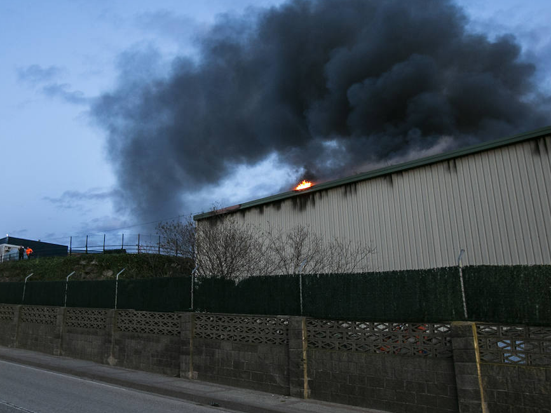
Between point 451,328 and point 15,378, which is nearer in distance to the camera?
point 451,328

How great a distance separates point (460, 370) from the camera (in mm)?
7978

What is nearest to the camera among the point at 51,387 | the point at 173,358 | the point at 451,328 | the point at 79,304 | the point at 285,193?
the point at 451,328

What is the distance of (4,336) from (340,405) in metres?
16.1

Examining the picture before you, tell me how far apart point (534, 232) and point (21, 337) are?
18.3 meters

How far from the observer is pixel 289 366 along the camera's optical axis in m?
10.2

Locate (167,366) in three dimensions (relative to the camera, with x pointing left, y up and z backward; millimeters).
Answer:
(2942, -4353, -12886)

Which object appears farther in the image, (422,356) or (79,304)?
(79,304)

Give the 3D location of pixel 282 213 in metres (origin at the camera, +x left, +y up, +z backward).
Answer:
(-0.27, -0.30, -20.77)

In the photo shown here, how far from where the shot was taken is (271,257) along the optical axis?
66.4 feet

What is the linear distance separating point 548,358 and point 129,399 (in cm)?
750

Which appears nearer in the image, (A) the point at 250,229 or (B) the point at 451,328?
(B) the point at 451,328

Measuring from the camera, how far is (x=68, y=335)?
53.4 ft

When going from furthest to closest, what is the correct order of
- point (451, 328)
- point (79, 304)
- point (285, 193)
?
point (285, 193)
point (79, 304)
point (451, 328)

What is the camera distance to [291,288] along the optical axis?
10.9m

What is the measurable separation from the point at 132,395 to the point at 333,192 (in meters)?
11.4

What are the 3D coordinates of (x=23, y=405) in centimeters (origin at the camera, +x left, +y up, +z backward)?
(436, -343, -805)

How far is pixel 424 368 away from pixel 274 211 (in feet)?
43.0

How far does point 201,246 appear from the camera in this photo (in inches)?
848

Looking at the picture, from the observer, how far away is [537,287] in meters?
7.92

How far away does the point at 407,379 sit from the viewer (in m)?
8.61

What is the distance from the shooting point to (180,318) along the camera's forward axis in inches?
504

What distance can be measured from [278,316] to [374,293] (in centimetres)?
236
